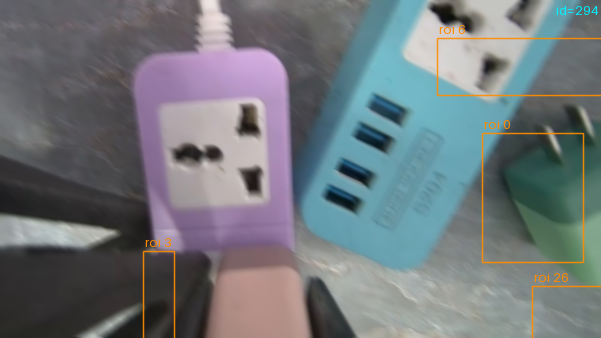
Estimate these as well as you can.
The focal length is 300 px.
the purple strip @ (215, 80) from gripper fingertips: 66 mm.
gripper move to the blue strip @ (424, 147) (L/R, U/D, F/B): 55 mm to the right, 40 mm up and 20 mm forward.
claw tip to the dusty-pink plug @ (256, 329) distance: 26 mm.
